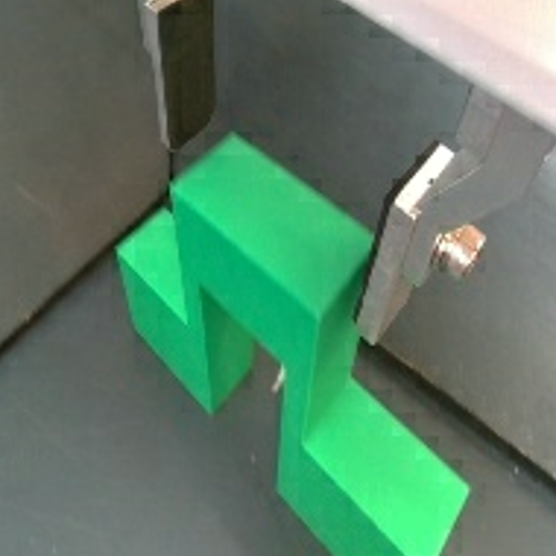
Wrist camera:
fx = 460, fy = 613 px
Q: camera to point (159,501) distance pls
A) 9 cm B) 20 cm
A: B
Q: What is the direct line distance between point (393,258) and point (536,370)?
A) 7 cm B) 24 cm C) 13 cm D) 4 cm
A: C
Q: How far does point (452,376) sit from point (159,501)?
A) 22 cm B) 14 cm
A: B
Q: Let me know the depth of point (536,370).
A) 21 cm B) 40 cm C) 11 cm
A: A
